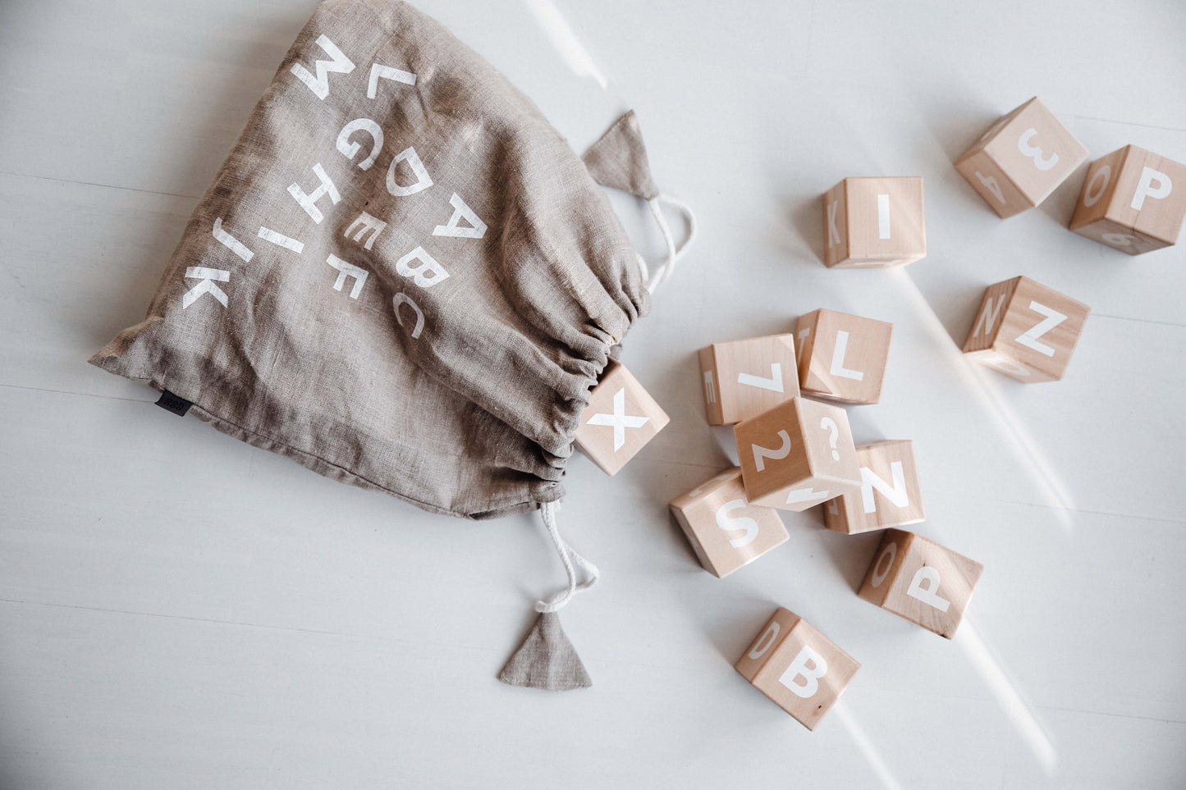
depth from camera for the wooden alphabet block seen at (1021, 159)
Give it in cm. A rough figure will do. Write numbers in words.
Thirty-nine centimetres.
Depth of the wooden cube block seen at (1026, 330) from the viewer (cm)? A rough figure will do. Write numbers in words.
Thirty-nine centimetres.
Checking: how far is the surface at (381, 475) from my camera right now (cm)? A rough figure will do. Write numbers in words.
Thirty-six centimetres.
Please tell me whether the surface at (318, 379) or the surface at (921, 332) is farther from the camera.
The surface at (921, 332).
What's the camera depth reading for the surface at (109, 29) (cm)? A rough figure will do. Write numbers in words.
Thirty-nine centimetres.
